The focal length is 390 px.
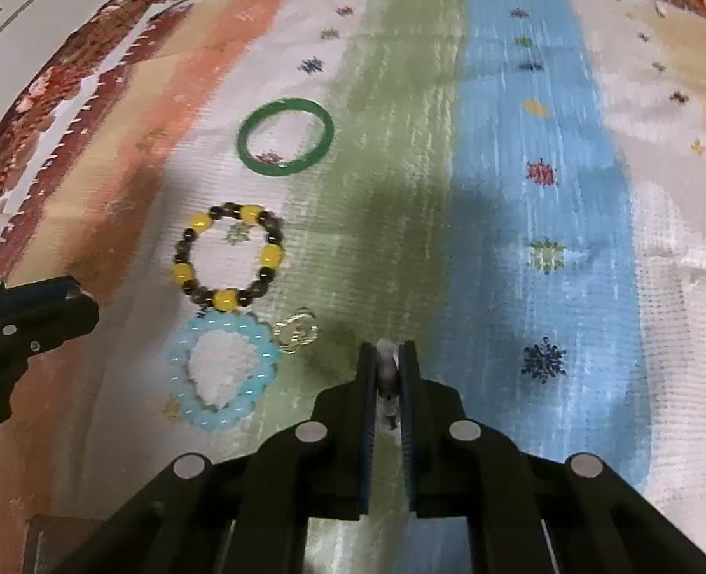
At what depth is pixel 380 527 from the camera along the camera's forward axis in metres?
0.158

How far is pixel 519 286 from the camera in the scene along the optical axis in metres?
0.194

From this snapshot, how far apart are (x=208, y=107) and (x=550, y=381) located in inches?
13.35

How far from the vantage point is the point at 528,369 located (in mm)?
175

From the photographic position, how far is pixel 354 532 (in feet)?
0.522

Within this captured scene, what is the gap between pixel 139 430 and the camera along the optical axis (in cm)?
19.8

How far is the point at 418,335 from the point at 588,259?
0.105 meters

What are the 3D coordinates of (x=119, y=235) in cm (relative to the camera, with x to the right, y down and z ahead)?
(-18.5, -3.7, 26.8)

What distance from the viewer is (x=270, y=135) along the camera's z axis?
0.278 m

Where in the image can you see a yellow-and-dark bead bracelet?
[229, 255]

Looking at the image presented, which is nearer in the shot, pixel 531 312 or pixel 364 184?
pixel 531 312

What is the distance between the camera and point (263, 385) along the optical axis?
0.653 ft

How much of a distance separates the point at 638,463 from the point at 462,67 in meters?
0.307

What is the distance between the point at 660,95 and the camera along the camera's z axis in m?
0.227

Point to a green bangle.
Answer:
[286, 135]

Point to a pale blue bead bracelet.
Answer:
(224, 373)

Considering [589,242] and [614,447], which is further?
[589,242]

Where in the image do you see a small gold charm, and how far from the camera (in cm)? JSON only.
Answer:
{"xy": [297, 331], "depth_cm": 20.8}

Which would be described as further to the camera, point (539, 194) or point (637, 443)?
point (539, 194)

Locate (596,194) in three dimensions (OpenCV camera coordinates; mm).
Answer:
(151, -56, 203)

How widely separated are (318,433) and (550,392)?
0.136m
